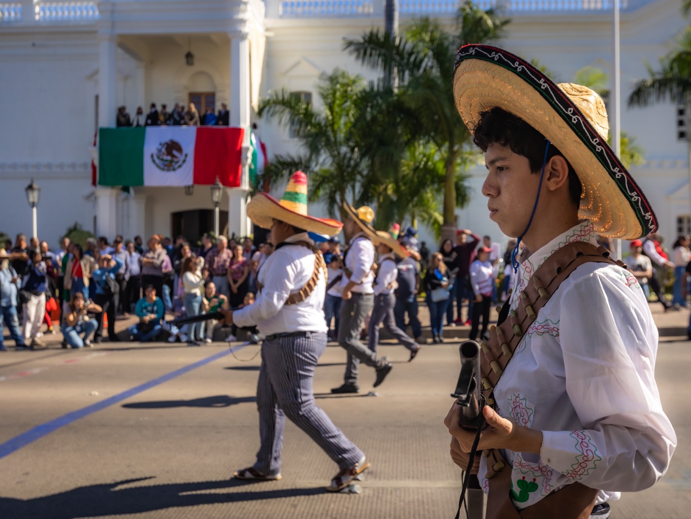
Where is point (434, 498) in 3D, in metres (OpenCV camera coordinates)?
(0.57, 1.52, 4.88)

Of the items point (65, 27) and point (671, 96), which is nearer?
point (671, 96)

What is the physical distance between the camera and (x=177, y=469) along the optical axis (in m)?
5.58

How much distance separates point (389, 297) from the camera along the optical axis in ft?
34.4

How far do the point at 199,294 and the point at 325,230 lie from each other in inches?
348

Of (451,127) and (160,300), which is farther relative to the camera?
(451,127)

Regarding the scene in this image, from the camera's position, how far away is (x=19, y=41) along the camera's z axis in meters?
30.2

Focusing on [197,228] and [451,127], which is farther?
[197,228]

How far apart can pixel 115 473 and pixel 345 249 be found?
371 inches

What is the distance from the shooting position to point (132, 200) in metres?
28.9

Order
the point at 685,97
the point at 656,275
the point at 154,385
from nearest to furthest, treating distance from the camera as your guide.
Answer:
the point at 154,385, the point at 656,275, the point at 685,97

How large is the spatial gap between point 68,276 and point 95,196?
564 inches

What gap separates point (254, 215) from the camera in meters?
5.50

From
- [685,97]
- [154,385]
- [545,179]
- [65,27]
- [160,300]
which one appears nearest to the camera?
[545,179]

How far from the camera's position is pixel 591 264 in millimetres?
1872

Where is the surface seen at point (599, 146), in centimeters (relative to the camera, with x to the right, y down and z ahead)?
(61, -27, 183)

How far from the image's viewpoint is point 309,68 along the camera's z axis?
2904 centimetres

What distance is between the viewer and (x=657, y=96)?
926 inches

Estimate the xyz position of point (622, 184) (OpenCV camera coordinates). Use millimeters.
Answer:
(680, -185, 1870)

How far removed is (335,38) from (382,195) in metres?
10.8

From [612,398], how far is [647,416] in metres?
0.09

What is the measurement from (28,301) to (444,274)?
732cm

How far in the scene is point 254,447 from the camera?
20.4 ft
